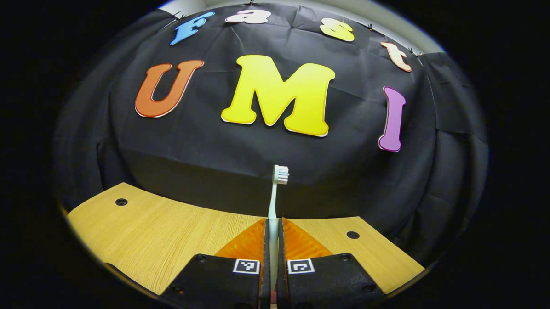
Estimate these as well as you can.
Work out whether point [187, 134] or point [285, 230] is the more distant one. point [187, 134]
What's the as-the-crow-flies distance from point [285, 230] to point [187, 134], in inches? approx. 20.0 inches
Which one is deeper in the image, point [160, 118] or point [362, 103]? point [362, 103]
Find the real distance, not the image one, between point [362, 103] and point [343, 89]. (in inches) approx. 4.3 inches
